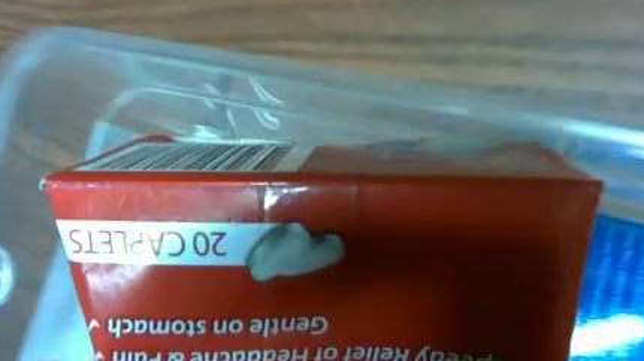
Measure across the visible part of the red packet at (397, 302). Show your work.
Real size ≈ 6.3 cm
Edge pixels: (81, 302), (576, 302)
Size in the image = 576 - 81 = 495 px
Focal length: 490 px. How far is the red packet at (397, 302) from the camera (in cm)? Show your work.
Distance = focal length * real size / size in the image = 490 * 6.3 / 495 = 6.2 cm
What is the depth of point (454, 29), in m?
0.201
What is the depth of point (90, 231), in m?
0.061
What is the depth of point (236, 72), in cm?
23.0
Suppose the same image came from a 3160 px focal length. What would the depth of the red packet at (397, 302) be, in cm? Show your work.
Distance = focal length * real size / size in the image = 3160 * 6.3 / 495 = 40.2 cm
